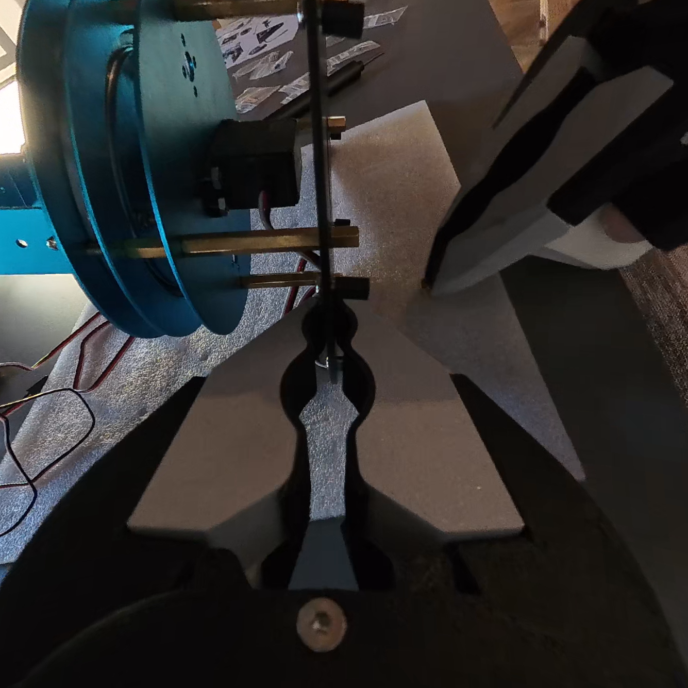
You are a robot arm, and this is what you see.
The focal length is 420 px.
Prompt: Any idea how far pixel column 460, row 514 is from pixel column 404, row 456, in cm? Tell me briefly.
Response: Taking depth into account, pixel column 460, row 514 and pixel column 404, row 456 are 1.4 cm apart.

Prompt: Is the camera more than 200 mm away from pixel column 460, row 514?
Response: No.

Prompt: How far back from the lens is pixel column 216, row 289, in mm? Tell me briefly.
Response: From where the picture was taken, pixel column 216, row 289 is about 133 mm away.

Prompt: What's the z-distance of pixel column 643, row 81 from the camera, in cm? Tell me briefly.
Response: Pixel column 643, row 81 is at a depth of 11.6 cm.

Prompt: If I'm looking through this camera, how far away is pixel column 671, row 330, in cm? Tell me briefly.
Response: Relative to the camera, pixel column 671, row 330 sits at a depth of 123.9 cm.

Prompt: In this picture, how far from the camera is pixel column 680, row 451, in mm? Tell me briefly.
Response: Measured from the camera, pixel column 680, row 451 is 127 mm away.

